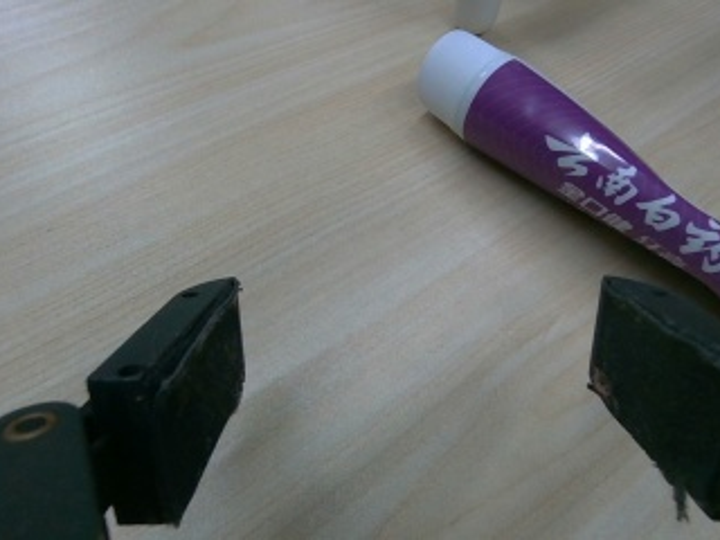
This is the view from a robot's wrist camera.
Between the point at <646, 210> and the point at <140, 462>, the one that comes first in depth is the point at <140, 462>.
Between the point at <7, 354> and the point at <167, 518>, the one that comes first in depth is the point at <167, 518>.
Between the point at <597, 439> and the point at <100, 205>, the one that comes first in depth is the point at <597, 439>.
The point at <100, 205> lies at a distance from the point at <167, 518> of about 0.109 m.
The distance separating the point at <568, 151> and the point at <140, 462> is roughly 0.125 m.
